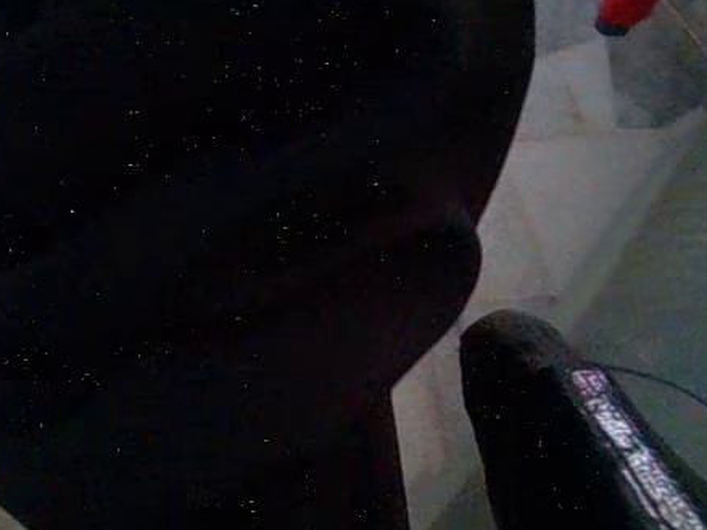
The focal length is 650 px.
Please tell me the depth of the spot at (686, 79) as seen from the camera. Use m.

Somewhere near 1.031 metres.

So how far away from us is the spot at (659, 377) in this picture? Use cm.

It's about 43.5 centimetres away.

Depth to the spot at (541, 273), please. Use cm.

The depth is 88.7 centimetres.

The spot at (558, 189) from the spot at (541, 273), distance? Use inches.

Just about 5.0 inches.

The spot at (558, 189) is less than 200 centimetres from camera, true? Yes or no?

yes

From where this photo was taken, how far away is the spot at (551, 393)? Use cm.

Roughly 7.4 centimetres.

